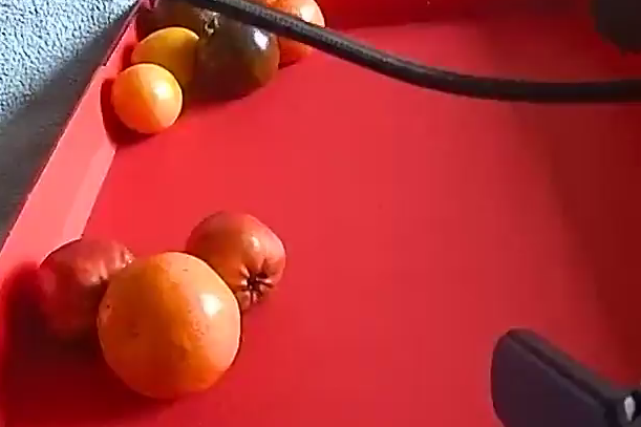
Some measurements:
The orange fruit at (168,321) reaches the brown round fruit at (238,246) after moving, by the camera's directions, 0.7 in to the right, 0.7 in up and 1.3 in forward.
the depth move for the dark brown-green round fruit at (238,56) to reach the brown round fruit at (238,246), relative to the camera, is closer
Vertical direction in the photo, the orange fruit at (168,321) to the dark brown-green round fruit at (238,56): up.
